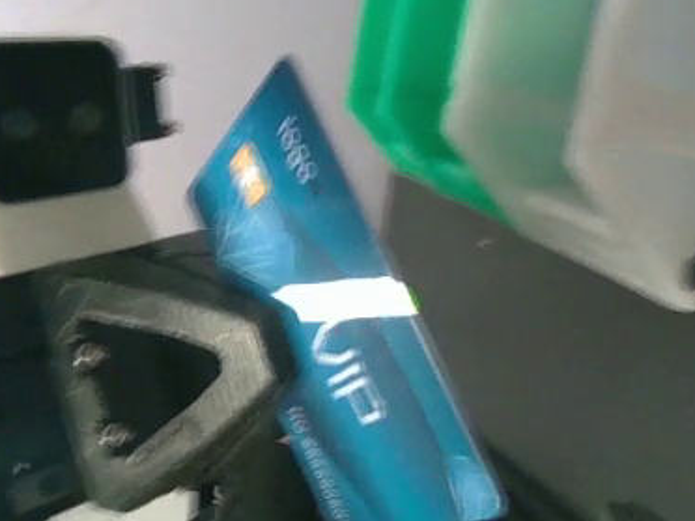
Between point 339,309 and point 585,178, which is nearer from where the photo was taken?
point 339,309

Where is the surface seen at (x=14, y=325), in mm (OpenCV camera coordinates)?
(-83, 17, 189)

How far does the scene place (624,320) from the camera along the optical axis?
0.306m

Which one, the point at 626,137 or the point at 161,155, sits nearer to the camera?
the point at 626,137

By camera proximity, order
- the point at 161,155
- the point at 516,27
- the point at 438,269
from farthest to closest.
the point at 161,155
the point at 438,269
the point at 516,27

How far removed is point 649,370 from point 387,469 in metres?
0.193

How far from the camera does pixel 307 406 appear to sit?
0.146 meters

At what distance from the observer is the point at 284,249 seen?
0.141 metres

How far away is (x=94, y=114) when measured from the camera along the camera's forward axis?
0.207 m

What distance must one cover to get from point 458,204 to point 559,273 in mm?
162

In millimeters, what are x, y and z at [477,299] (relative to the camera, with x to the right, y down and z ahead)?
(84, 25, 468)

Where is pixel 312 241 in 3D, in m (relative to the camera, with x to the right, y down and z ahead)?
(-0.006, -0.003, 0.135)

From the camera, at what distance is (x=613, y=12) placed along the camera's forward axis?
20.0 cm

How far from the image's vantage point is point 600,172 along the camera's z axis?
0.686 feet

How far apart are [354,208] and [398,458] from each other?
0.045 metres

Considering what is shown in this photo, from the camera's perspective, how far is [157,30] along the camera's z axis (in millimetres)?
704

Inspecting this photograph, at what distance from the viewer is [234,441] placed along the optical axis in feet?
0.534

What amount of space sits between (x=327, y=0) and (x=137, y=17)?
181mm

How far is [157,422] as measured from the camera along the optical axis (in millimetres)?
189

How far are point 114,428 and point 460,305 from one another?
33.9cm

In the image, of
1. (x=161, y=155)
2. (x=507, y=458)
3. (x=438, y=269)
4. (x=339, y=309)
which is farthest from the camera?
(x=161, y=155)

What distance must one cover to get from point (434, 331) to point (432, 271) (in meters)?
0.047

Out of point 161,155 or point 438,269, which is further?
point 161,155
